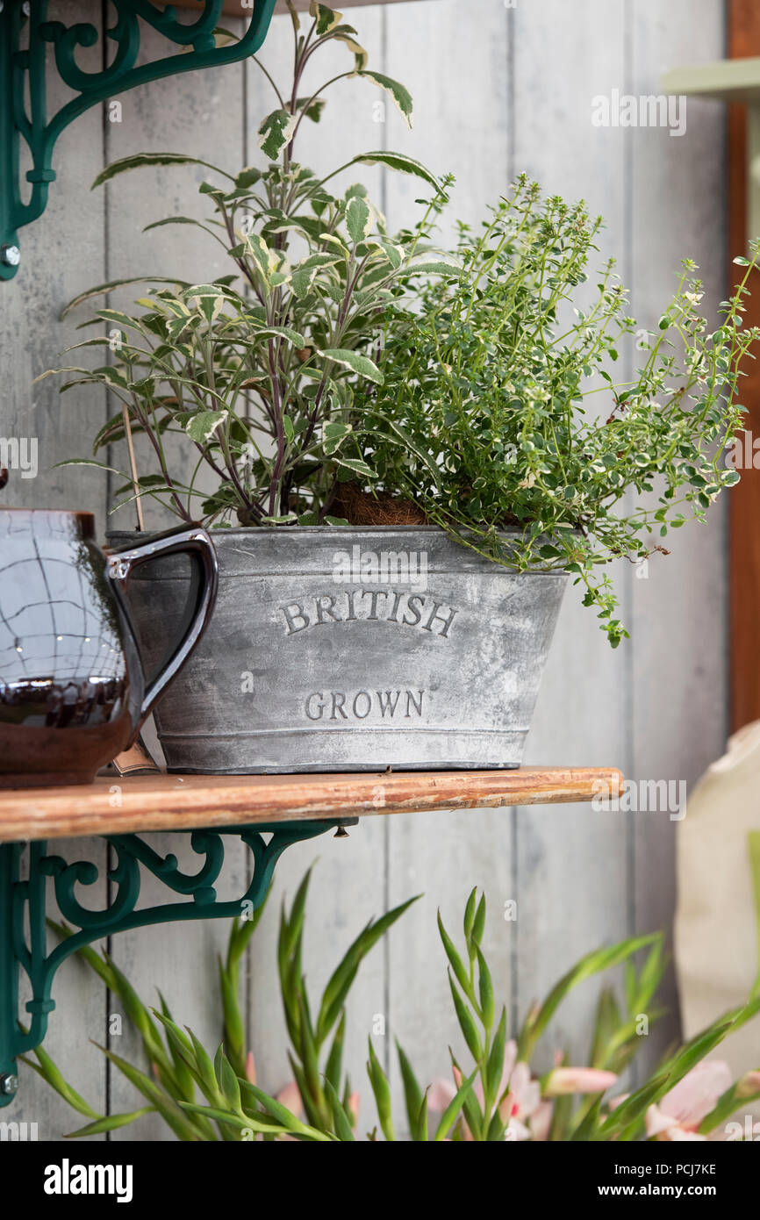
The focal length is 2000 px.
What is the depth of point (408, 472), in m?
1.141
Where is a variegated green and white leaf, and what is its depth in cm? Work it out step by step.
Pixel: (399, 165)
Edge pixels: (355, 156), (437, 178)
Size in the image = √((437 − 355)² + (178 − 156)²) = 85 px
Physical size ≈ 4.9 cm
Depth = focal length × physical size / size in the image = 2000 × 4.9 / 85 = 115.3 cm
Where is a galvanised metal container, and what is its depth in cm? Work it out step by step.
Pixel: (350, 650)
Edge pixels: (149, 654), (548, 647)
Size in the image = √((548 − 149)² + (654 − 647)²) = 399 px
Physical size ≈ 22.2 cm
Depth = focal length × physical size / size in the image = 2000 × 22.2 / 399 = 111.3 cm
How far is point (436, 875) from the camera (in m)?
1.544
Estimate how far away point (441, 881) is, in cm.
154.8
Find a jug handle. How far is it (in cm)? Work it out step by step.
Pixel: (194, 601)
Edge pixels: (135, 734), (182, 526)
Size in the image = √((182 − 135)² + (734 − 526)²) = 213 px
Physical size ≈ 11.2 cm
Depth = focal length × physical size / size in the image = 2000 × 11.2 / 213 = 105.2 cm
